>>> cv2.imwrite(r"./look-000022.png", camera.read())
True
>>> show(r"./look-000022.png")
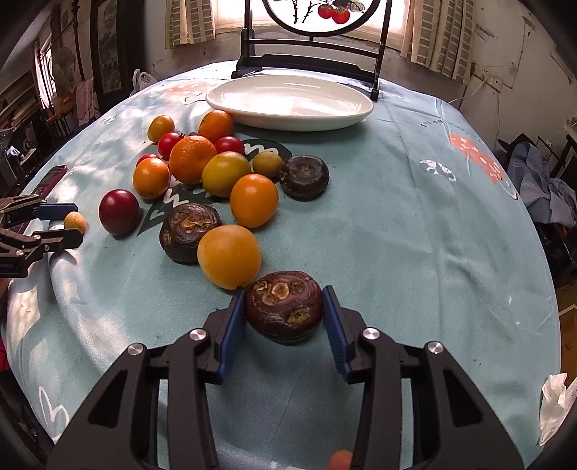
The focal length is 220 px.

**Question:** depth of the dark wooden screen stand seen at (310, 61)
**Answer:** Somewhere near 43.0 cm.

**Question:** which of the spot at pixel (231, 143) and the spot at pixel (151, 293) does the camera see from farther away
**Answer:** The spot at pixel (231, 143) is more distant.

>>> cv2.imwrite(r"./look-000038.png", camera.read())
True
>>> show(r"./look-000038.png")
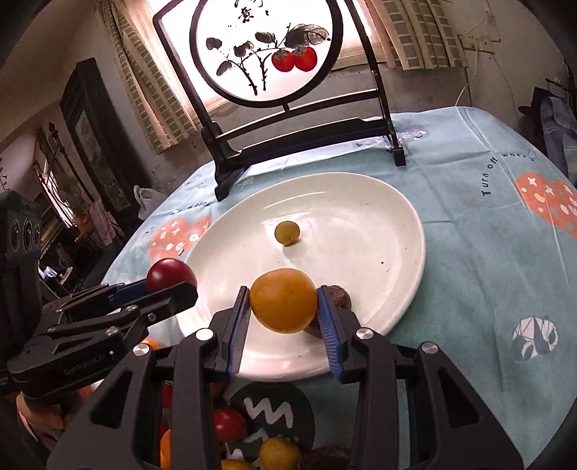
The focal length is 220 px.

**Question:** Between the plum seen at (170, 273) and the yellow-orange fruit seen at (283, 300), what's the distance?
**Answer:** Around 8.4 cm, point to point.

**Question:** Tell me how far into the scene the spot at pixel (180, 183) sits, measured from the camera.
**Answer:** Close to 136.8 cm.

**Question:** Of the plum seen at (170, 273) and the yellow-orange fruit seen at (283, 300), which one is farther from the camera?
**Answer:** The more distant is the plum.

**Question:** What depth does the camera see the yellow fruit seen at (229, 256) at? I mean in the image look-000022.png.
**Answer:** Depth: 11.5 cm.

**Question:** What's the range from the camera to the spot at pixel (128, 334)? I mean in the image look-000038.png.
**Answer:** 8.1 cm or so.

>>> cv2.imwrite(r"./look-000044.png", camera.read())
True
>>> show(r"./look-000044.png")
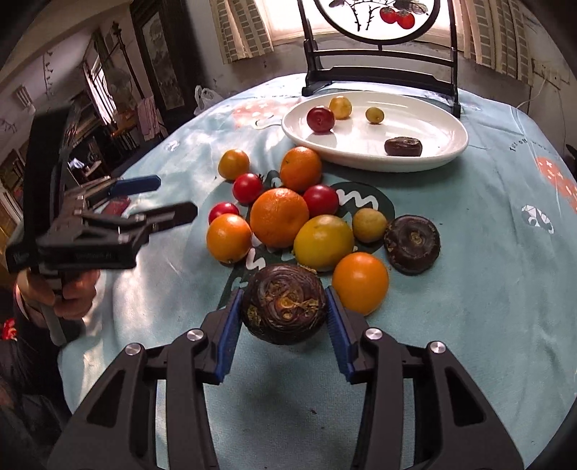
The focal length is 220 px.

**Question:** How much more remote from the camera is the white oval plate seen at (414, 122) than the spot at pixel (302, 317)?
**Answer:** The gap is 17.1 cm.

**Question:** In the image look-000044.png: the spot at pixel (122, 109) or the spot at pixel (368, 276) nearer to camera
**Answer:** The spot at pixel (368, 276) is nearer.

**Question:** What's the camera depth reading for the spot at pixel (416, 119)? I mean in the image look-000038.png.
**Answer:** Depth: 39.2 cm.

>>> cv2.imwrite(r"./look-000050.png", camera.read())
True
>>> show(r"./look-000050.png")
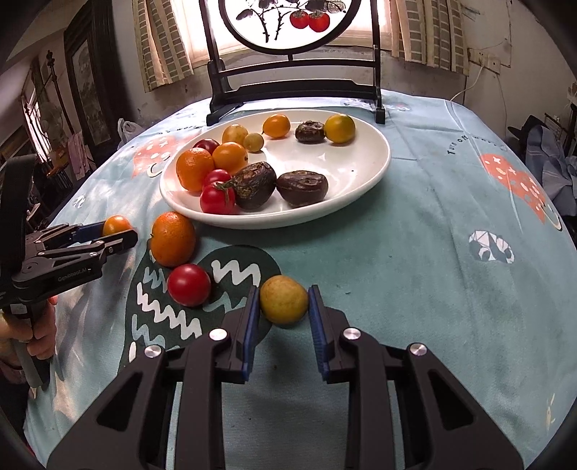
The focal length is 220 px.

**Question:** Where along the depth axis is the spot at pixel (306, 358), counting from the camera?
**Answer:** The spot at pixel (306, 358) sits about 11.5 cm away.

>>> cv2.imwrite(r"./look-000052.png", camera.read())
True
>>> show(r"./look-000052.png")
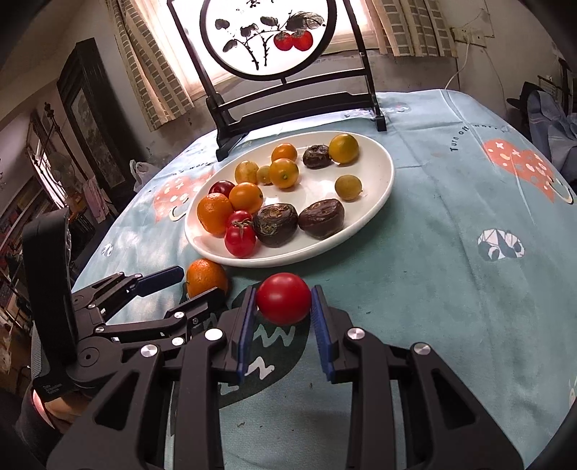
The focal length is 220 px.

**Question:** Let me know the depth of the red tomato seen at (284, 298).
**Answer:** 11.4 cm.

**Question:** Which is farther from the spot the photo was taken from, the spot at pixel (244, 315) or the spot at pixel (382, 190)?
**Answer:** It's the spot at pixel (382, 190).

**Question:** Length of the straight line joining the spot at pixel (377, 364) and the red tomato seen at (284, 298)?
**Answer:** Looks like 6.3 cm.

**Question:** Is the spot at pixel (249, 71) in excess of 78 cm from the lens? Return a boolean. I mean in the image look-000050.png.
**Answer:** False

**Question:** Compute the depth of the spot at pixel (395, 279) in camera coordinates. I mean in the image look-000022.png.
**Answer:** It's roughly 13.9 cm from the lens.

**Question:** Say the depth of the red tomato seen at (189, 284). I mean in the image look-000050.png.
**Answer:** 13.4 cm, roughly.

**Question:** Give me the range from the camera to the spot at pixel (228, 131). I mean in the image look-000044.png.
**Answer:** Estimated at 37.5 cm.

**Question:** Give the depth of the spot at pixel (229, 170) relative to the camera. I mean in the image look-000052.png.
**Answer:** Roughly 33.5 cm from the viewpoint.

